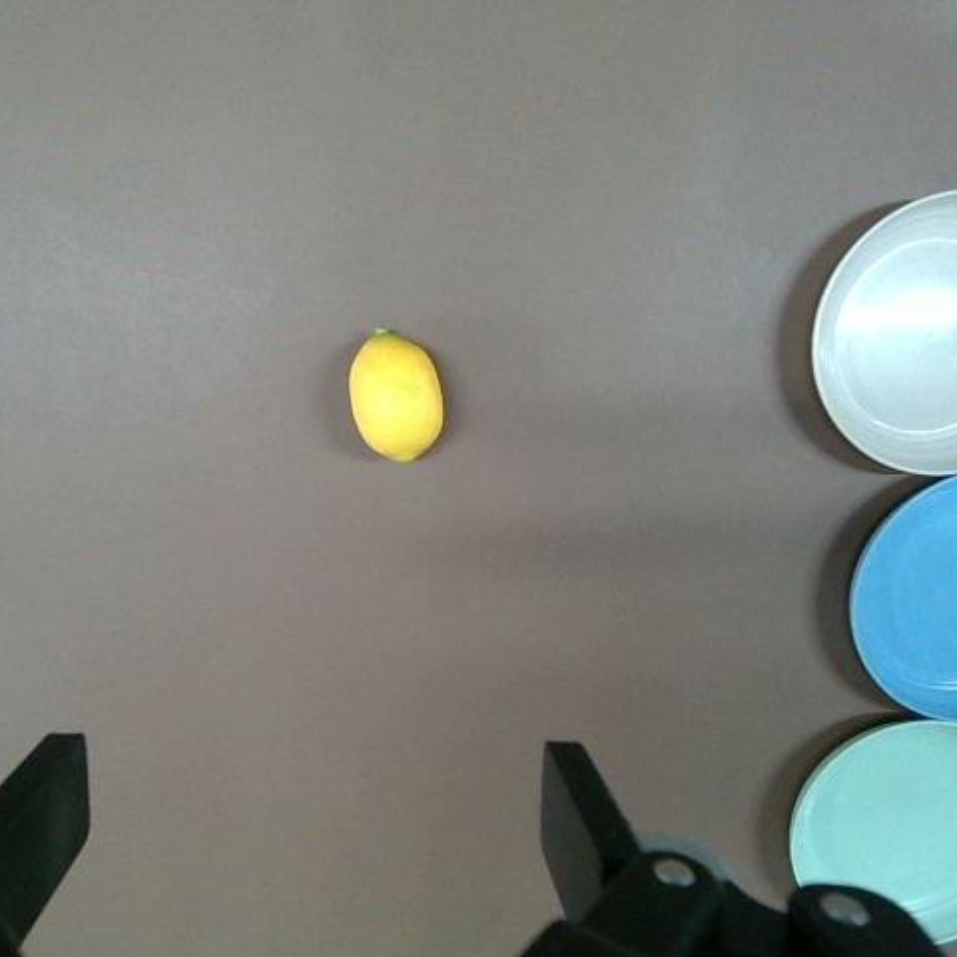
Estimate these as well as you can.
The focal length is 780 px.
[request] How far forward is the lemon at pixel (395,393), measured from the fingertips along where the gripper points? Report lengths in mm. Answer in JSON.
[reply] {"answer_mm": 355}
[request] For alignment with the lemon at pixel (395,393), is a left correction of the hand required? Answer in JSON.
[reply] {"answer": false}
